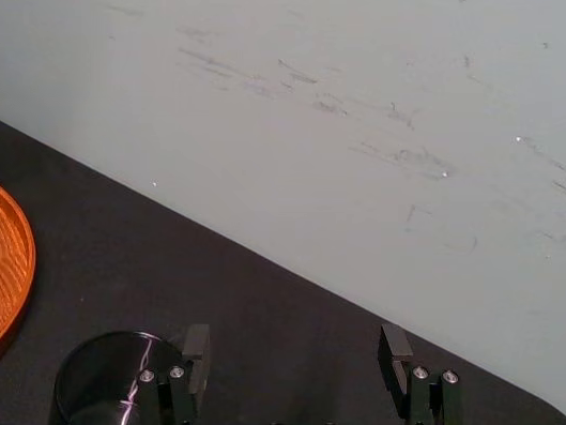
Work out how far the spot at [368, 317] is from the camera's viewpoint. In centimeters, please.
41.5 cm
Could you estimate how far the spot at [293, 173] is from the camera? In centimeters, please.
40.3 cm
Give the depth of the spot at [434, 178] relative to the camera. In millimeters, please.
365 mm
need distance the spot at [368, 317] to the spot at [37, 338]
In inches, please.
11.2 in
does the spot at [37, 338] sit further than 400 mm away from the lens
no
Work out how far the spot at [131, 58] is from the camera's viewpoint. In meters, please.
0.412 m
